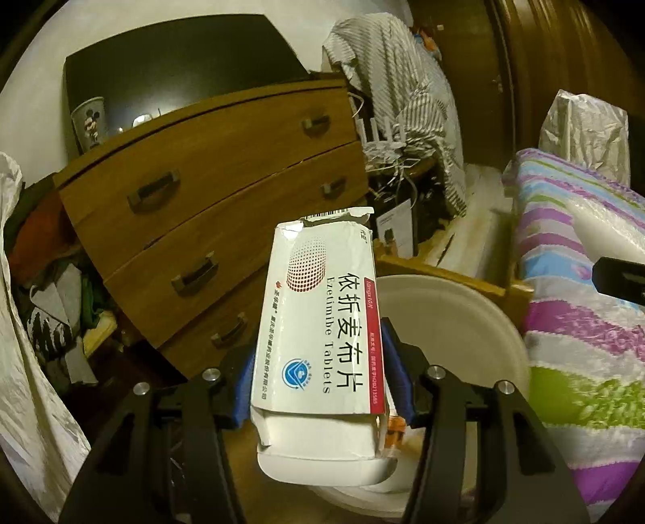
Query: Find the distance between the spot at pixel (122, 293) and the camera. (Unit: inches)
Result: 12.9 inches
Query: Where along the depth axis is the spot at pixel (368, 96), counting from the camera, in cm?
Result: 110.1 centimetres
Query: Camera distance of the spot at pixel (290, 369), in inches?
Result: 3.6 inches
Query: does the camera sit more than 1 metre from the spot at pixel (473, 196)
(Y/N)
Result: Y
